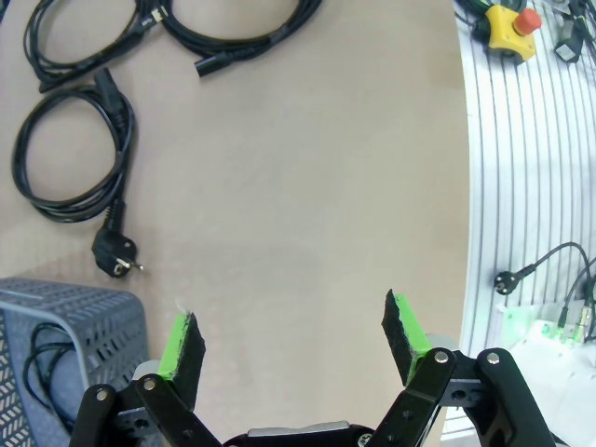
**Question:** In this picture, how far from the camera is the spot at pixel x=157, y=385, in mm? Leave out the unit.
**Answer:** 88

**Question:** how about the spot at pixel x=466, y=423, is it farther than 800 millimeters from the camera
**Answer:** No.

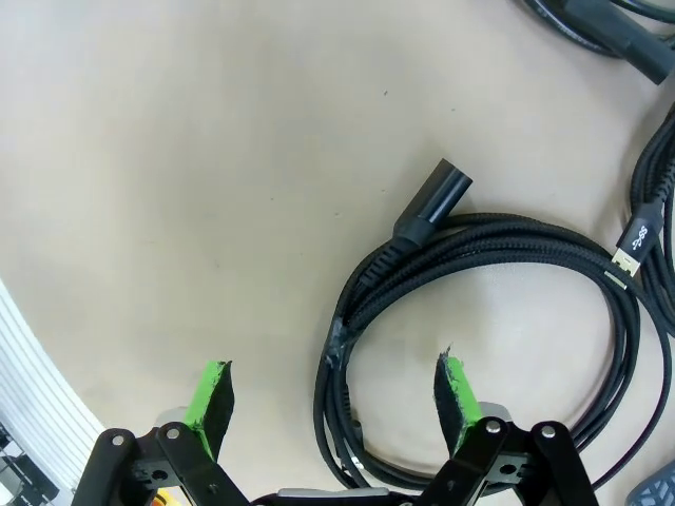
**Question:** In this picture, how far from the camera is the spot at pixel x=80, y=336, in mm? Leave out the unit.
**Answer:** 187

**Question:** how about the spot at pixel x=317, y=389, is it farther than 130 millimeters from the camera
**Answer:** Yes.

